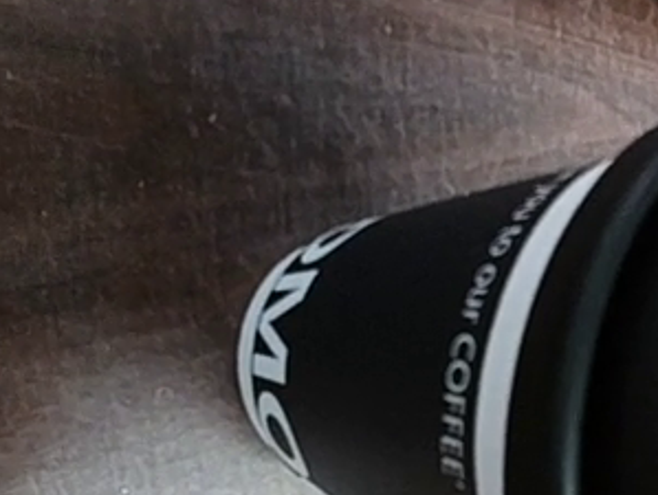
**Question:** What's the camera's distance to pixel column 423, row 113 in inches? No need to be exact. Leave out the unit.
**Answer:** 8

**Question:** Is it the case that pixel column 381, row 23 is closer to the camera than the cup @ column 430, row 397? Write 1 for yes and 0 for no.
**Answer:** 0

**Question:** Who's farther from the camera here, pixel column 645, row 359 or pixel column 62, row 300?
**Answer:** pixel column 62, row 300

